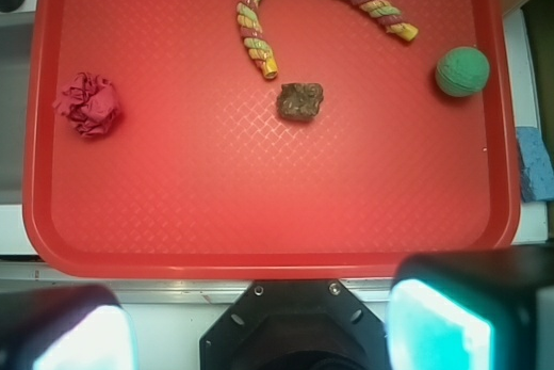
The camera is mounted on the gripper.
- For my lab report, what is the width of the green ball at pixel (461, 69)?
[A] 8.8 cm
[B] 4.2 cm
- [B] 4.2 cm
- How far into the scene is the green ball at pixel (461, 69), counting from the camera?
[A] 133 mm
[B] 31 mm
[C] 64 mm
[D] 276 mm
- [D] 276 mm
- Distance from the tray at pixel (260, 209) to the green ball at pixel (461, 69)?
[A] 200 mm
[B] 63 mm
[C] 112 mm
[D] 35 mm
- [A] 200 mm
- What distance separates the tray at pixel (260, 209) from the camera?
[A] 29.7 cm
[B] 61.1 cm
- [A] 29.7 cm
